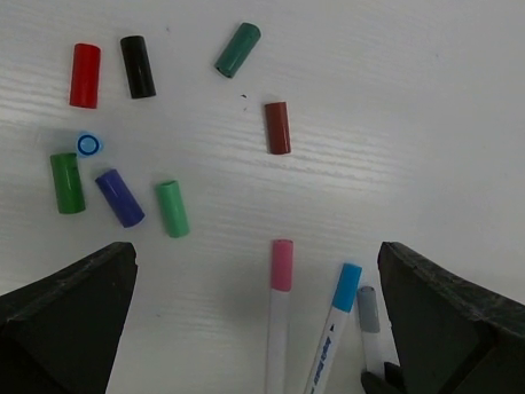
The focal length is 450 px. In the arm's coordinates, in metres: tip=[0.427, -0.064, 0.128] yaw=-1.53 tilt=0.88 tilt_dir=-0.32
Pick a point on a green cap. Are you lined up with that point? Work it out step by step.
Green cap: at (167, 191)
Spot straight below the gripper: (187, 216)
Offset right in the picture ~ -0.010 m
Offset up in the picture ~ 0.014 m
Picture right, in the arm's axes = (cos(yaw), sin(yaw)) = (cos(-1.53), sin(-1.53)) = (0.041, -0.999)
Picture up, in the arm's axes = (-sin(yaw), cos(yaw)) = (0.999, 0.041)
Move = offset right * picture right + offset up * picture up = -0.010 * (0.041, -0.999) + 0.014 * (0.999, 0.041) = (0.014, 0.011) m
Goal = tip + move = (0.427, -0.064) + (0.014, 0.011) = (0.441, -0.053) m
Length of the move = sqrt(0.014**2 + 0.011**2) = 0.018 m
Lined up (within 0.02 m)? 0.018 < 0.02, so yes
